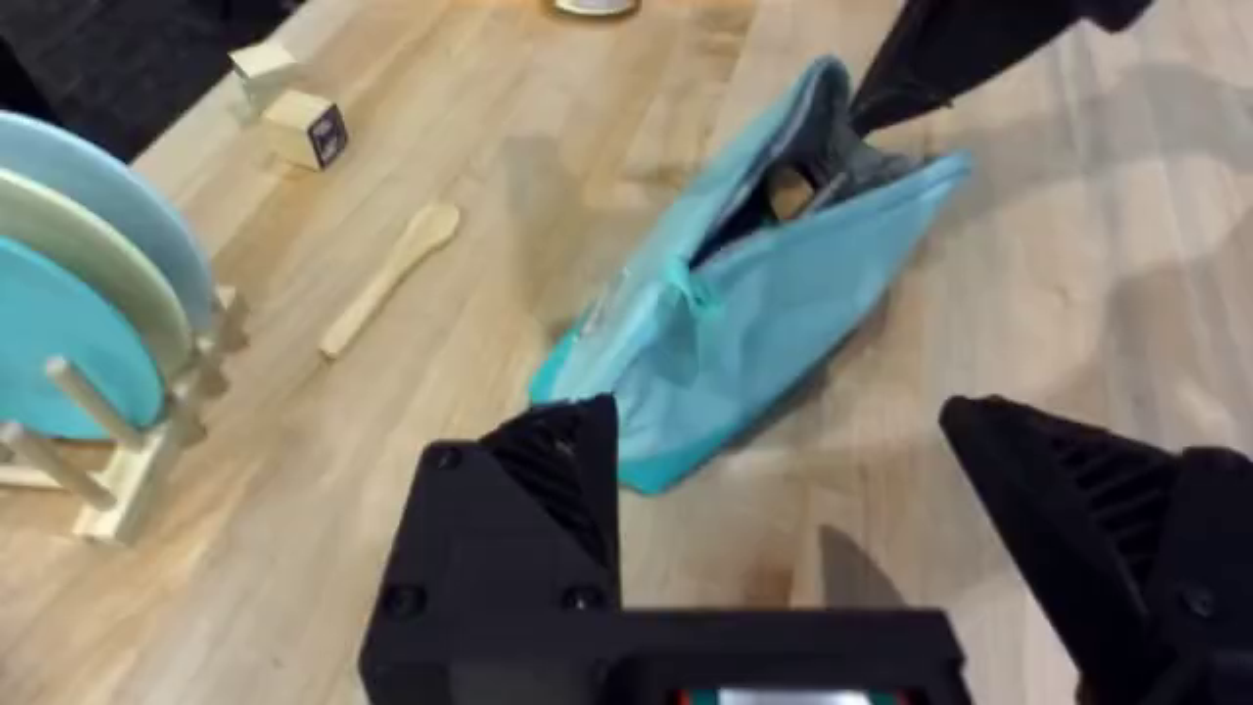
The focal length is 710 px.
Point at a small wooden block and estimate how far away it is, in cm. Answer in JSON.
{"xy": [302, 120], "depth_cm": 39.6}
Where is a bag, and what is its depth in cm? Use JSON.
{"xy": [746, 286], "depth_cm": 26.1}
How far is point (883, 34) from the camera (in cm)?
53.0
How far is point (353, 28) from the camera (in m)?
0.501
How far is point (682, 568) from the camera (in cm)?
28.8
